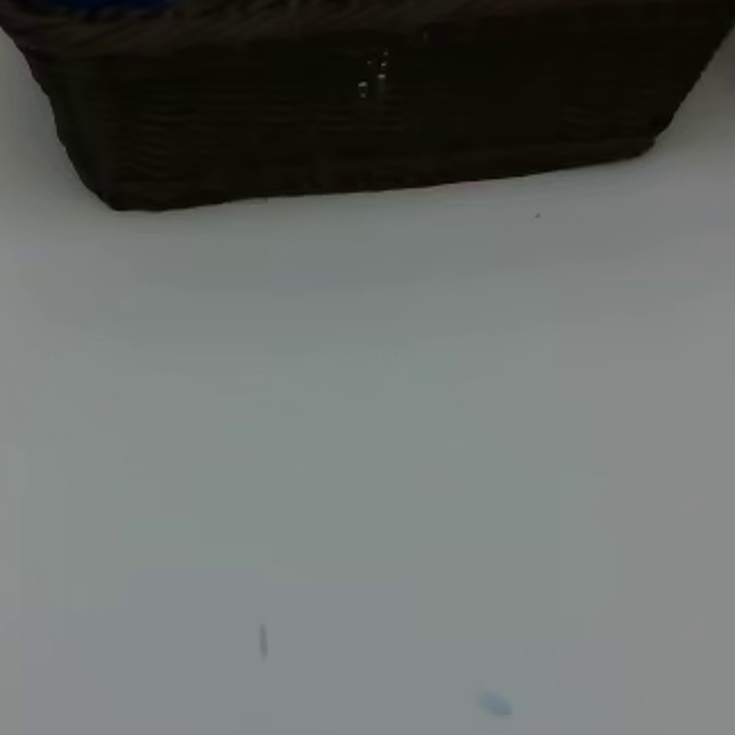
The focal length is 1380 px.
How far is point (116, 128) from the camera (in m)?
0.49
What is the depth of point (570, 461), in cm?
46.9
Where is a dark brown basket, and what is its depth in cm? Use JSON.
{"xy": [382, 75], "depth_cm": 49.2}
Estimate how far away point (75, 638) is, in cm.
41.8
